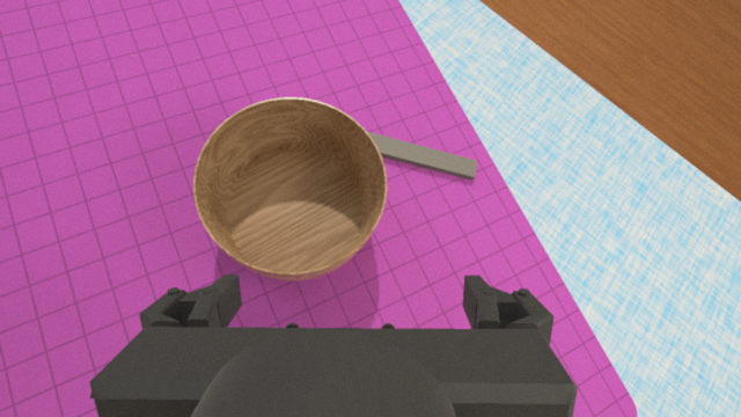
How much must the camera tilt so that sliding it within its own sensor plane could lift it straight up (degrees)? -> 70 degrees
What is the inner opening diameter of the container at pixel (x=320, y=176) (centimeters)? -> 11.8 cm
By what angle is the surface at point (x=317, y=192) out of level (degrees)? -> 0 degrees
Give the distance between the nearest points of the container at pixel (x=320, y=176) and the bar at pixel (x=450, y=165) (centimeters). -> 1.7 cm
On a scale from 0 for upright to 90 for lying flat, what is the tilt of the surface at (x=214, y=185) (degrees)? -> 6 degrees
